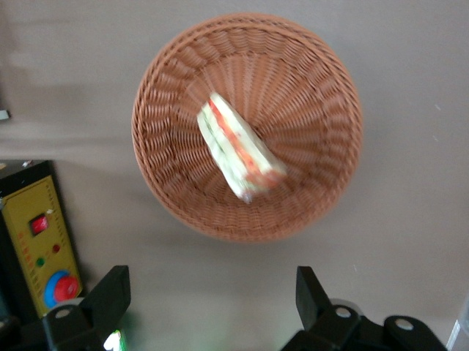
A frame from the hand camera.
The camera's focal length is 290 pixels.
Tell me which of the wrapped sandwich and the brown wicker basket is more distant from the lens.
The brown wicker basket
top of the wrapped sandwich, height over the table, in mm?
136 mm
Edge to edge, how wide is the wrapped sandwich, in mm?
57 mm
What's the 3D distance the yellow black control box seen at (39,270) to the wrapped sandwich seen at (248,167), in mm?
361 mm
